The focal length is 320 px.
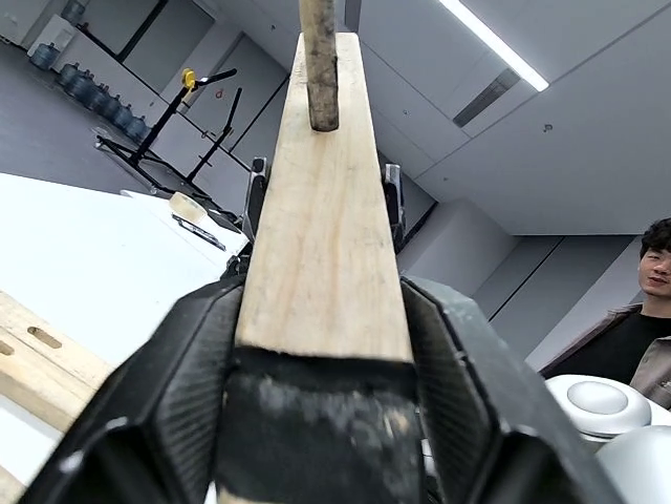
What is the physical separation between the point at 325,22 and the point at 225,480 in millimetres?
124

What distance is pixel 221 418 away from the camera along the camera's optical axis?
0.067 meters

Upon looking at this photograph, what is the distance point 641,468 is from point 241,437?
27.6cm

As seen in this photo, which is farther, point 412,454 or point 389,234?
point 389,234

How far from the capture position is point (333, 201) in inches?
3.86

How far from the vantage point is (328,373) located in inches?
2.70

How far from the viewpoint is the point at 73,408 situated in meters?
0.270

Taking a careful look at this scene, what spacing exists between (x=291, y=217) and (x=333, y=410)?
0.055m

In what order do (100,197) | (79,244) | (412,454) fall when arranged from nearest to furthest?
(412,454) < (79,244) < (100,197)

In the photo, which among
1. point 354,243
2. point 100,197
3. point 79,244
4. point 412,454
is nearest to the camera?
point 412,454

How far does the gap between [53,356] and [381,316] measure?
0.366m

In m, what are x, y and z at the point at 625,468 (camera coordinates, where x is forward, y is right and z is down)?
(0.208, 0.194, 0.134)

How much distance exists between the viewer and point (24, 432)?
244 millimetres

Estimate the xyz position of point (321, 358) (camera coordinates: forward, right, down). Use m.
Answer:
(0.069, -0.003, 0.020)

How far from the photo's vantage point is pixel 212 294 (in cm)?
7.6

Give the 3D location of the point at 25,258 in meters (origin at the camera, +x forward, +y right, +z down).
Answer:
(0.400, -0.394, -0.012)

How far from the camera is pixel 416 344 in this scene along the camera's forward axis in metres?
0.077

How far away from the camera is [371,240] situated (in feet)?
0.294

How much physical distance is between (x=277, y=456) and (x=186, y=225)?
105.2 centimetres

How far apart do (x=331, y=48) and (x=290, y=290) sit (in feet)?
0.265

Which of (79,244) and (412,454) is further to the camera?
(79,244)

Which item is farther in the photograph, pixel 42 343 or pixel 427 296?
pixel 42 343

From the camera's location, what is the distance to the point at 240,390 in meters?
0.068
